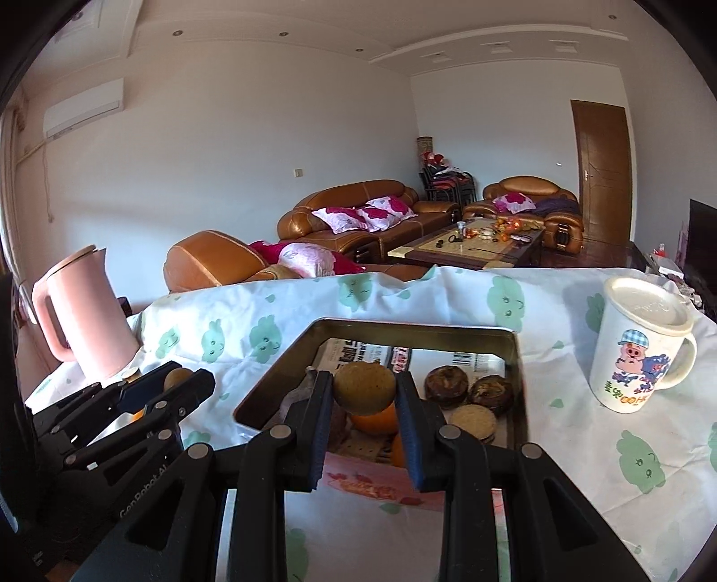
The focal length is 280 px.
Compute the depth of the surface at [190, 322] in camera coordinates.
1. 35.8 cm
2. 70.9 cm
1
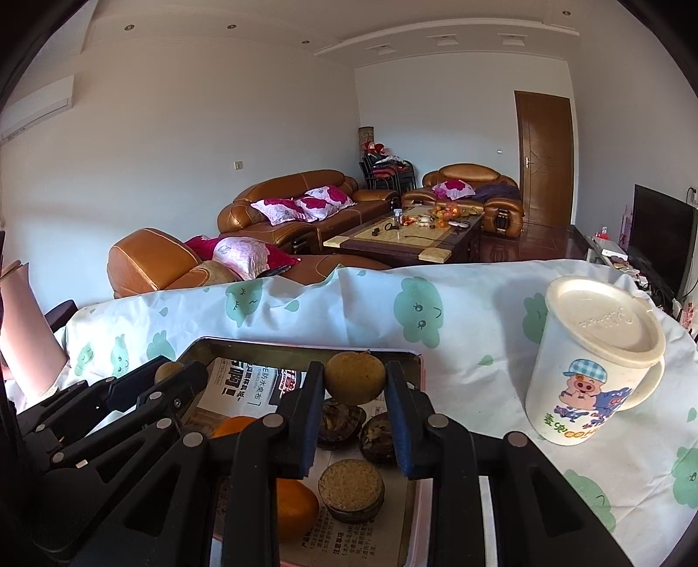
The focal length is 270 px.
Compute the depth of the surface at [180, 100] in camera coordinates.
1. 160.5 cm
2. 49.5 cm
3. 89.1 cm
1
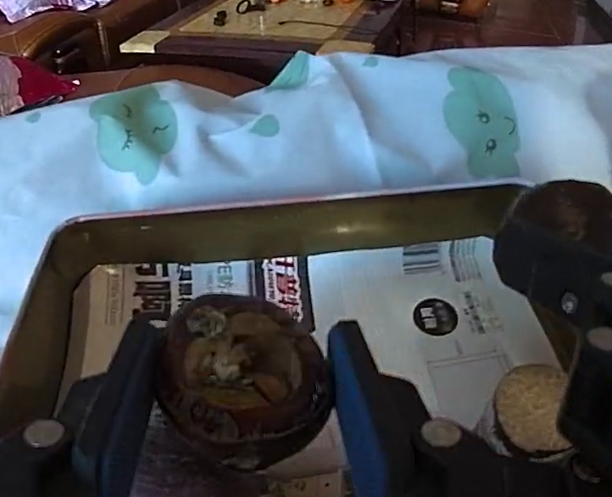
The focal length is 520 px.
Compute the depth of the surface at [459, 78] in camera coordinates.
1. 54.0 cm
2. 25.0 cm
2
